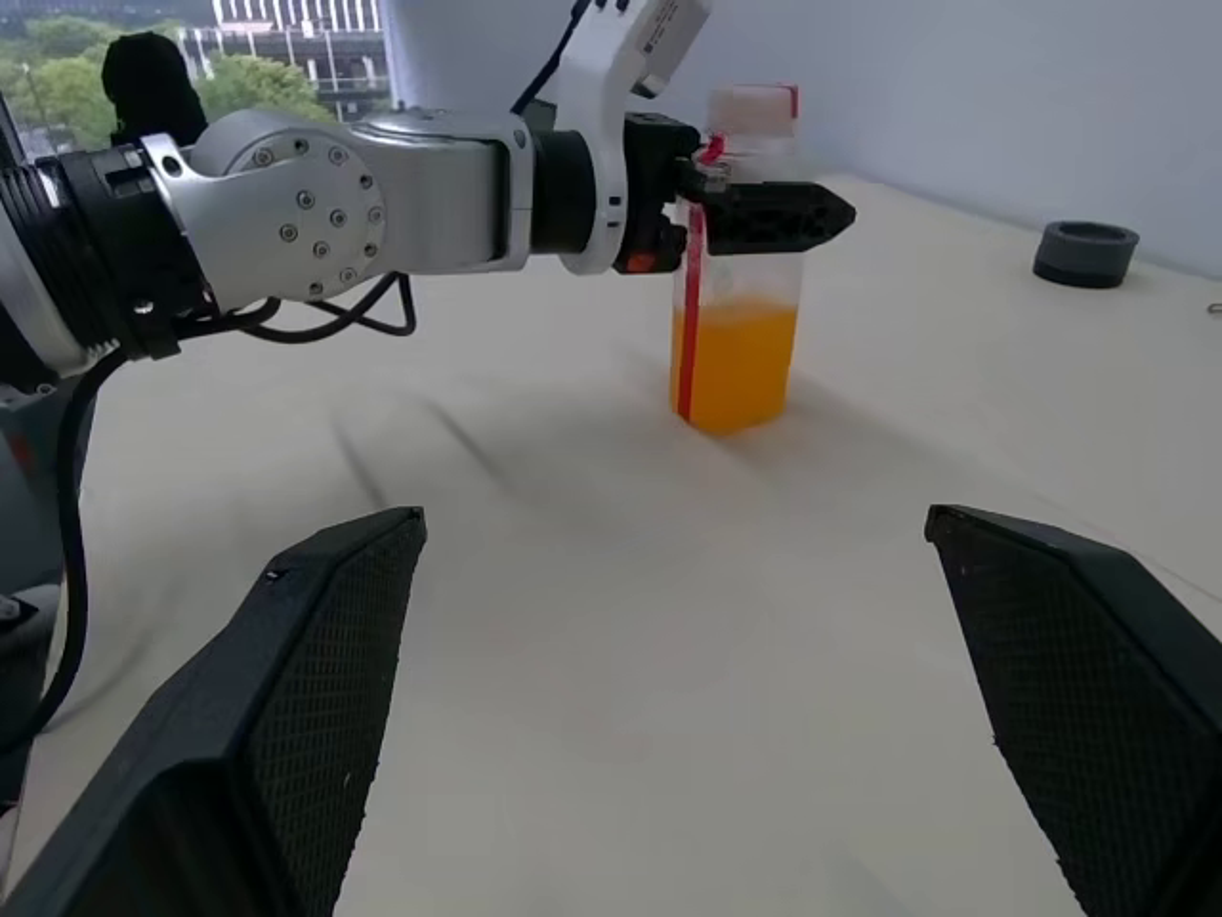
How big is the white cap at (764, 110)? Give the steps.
Actual span ≈ 3.4 cm
Edges: (711, 110), (797, 110)
Apparent span = 797 - 711 = 86 px
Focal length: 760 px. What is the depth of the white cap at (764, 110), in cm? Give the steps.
Distance = focal length * actual span / apparent span = 760 * 3.4 / 86 = 30.0 cm
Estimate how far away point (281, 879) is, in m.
0.062
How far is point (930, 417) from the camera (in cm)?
39.2
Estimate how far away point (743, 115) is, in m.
0.294
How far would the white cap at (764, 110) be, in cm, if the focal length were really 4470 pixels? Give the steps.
Distance = focal length * actual span / apparent span = 4470 * 3.4 / 86 = 176.7 cm
